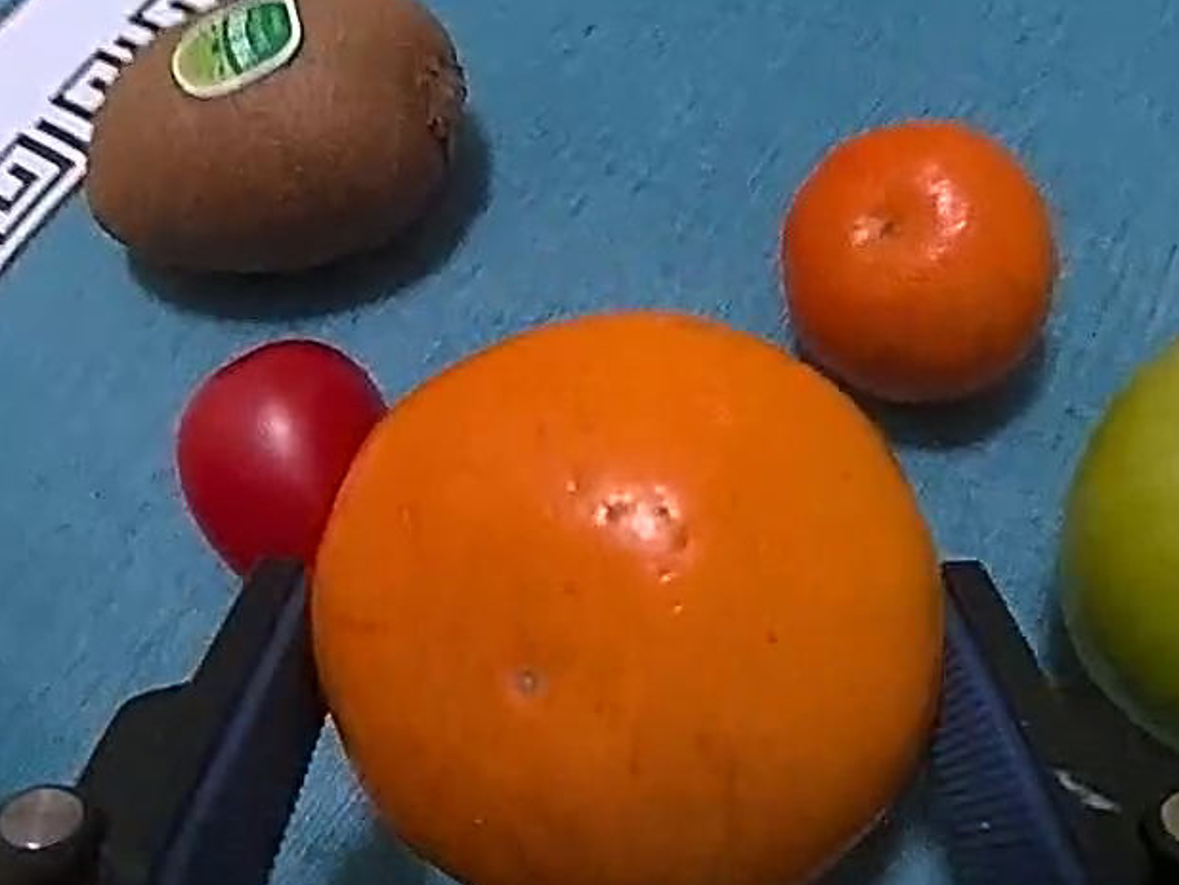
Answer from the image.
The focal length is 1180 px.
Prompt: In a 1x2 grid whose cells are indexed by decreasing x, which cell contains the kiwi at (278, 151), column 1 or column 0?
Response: column 1

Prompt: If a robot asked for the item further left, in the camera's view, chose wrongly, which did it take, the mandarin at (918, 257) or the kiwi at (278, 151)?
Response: the mandarin

